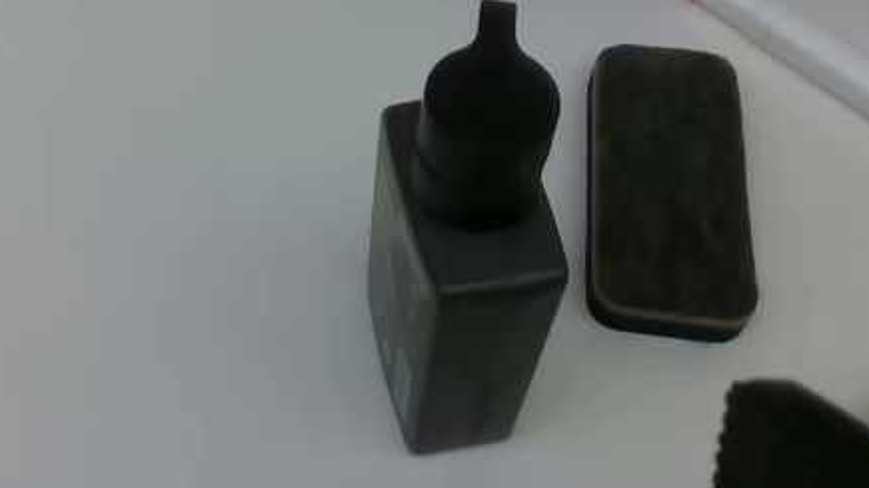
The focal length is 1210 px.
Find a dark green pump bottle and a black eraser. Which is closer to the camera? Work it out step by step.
Dark green pump bottle: at (470, 245), depth ≈ 30.0 cm
Black eraser: at (670, 189), depth ≈ 40.8 cm
Comparison: 30.0 < 40.8
Answer: dark green pump bottle
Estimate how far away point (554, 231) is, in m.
0.303
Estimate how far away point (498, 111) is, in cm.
28.1
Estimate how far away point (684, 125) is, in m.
0.424
